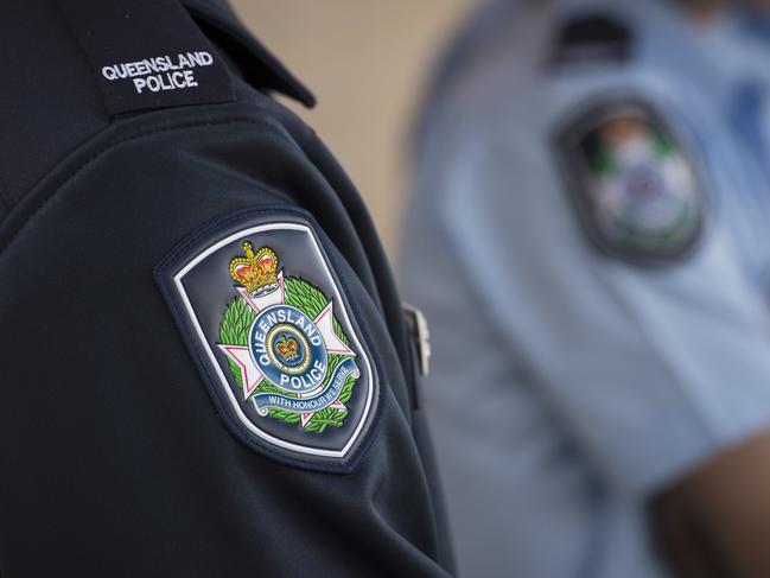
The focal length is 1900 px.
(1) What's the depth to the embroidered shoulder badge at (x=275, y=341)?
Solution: 648 millimeters.
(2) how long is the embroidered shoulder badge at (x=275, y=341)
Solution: 95 millimeters.
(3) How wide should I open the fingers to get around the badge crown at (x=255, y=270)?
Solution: 19 millimeters.
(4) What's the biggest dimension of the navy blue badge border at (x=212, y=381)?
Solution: 97 millimeters.
